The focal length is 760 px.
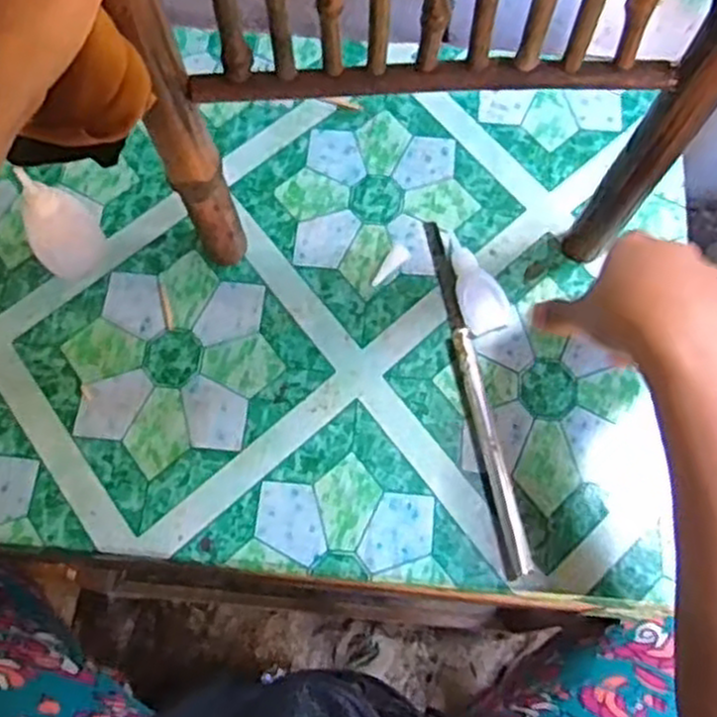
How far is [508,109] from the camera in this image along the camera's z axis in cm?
56.9

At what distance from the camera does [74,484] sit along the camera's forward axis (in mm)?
471

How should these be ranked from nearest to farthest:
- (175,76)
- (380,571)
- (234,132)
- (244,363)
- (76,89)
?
(76,89)
(175,76)
(380,571)
(244,363)
(234,132)

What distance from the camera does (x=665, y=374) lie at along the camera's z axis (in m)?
0.350

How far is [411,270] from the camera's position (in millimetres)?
523

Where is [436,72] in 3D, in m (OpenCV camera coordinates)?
(0.037, -0.135, 0.362)

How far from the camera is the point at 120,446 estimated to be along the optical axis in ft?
1.572

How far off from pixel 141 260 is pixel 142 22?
0.766ft

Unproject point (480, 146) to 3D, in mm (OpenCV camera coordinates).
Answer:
(89, -155, 558)

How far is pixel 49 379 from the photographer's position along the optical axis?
494 mm

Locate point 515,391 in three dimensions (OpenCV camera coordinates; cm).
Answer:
(10.1, 2.1, 49.2)

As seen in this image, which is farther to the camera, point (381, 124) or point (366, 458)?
point (381, 124)

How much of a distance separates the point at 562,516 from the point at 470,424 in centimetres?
7.8

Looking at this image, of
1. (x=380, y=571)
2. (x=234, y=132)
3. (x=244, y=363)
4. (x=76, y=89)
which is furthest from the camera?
(x=234, y=132)

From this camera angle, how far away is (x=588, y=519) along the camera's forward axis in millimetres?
464

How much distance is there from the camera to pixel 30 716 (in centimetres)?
50.9

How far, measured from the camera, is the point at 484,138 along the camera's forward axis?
560 millimetres

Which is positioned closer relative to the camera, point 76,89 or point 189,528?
point 76,89

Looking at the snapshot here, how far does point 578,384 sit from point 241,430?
0.220 metres

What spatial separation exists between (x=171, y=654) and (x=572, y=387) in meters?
0.712

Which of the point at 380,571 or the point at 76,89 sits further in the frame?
the point at 380,571

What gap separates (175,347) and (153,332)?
0.018 metres

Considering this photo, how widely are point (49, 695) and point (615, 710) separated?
0.394 meters
